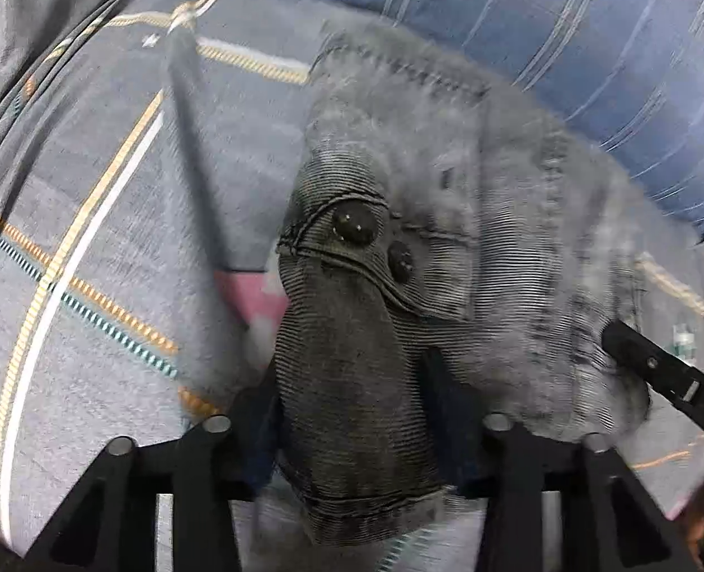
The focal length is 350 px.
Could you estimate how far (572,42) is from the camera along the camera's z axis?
0.20 meters

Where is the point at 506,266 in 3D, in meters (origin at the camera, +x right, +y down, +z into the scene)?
(0.056, -0.007, 0.116)

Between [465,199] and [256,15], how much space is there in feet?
0.68

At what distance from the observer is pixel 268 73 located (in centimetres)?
16.1

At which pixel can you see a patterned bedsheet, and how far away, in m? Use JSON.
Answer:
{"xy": [67, 250], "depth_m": 0.116}

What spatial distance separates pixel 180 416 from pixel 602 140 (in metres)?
0.45

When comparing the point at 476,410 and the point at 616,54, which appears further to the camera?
the point at 616,54

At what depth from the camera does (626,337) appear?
0.423ft

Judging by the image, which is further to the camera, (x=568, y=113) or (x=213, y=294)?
(x=568, y=113)

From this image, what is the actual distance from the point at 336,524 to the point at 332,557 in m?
0.06

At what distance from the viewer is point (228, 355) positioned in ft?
0.39

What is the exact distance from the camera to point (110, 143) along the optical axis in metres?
0.13

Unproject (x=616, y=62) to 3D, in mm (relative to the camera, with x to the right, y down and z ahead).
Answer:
(253, -209, 201)

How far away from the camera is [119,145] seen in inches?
5.20

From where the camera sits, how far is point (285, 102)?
0.15m

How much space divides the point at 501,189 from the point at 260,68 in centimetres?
14.6

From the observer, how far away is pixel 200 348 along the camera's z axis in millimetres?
119

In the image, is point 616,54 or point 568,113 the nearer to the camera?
point 616,54
